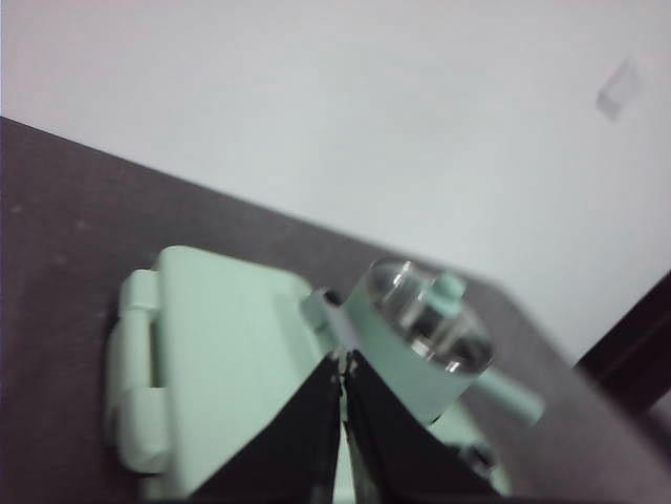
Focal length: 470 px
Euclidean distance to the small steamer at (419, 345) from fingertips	31.0 cm
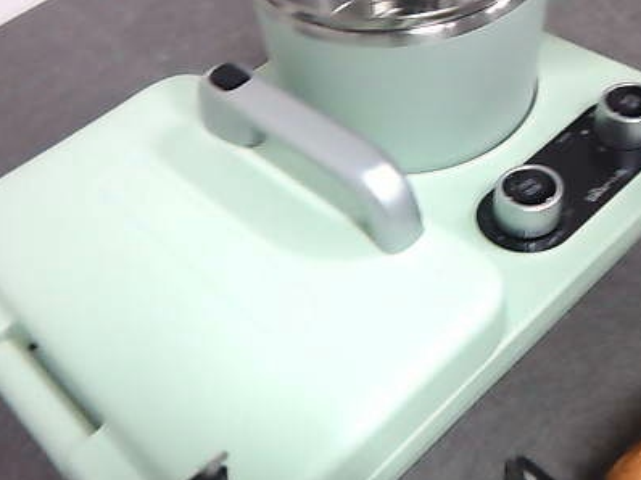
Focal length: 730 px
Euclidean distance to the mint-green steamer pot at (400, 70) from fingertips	26.2 cm
